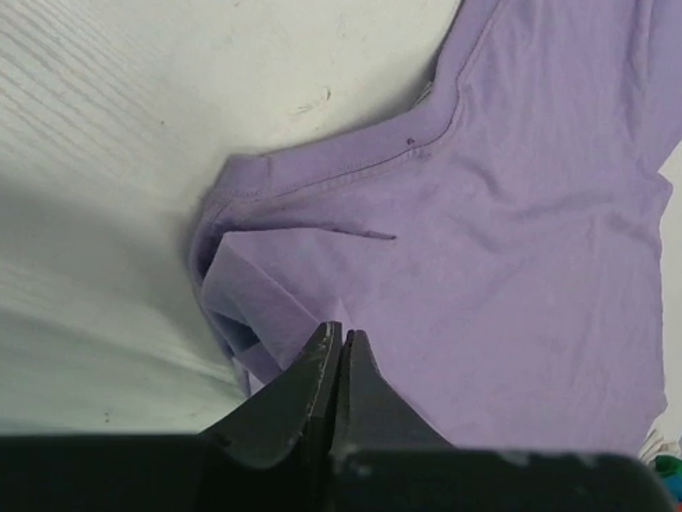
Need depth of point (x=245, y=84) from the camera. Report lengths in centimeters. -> 20.9 centimeters
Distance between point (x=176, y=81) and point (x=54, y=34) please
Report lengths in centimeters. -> 3.9 centimeters
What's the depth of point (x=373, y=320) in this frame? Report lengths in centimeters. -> 29.2 centimeters
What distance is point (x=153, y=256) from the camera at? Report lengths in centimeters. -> 20.8 centimeters
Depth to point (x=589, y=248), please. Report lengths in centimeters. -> 42.6 centimeters
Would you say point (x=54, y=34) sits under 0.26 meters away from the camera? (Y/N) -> Y
